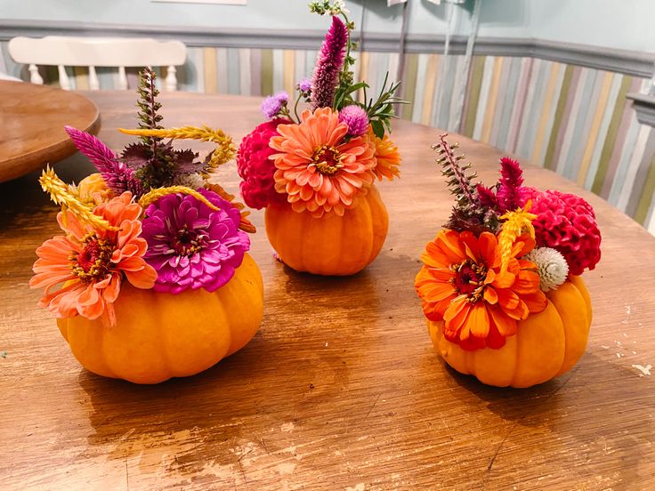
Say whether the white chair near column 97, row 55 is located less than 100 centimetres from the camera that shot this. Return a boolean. false
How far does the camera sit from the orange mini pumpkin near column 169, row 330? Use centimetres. Its depth is about 37.9 centimetres.
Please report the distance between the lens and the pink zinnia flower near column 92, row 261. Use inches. About 14.3 inches.
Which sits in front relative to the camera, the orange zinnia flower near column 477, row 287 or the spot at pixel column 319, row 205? The orange zinnia flower near column 477, row 287, it seems.
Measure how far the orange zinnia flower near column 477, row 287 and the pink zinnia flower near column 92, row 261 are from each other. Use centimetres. 19.6 centimetres
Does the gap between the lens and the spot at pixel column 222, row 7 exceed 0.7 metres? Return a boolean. true
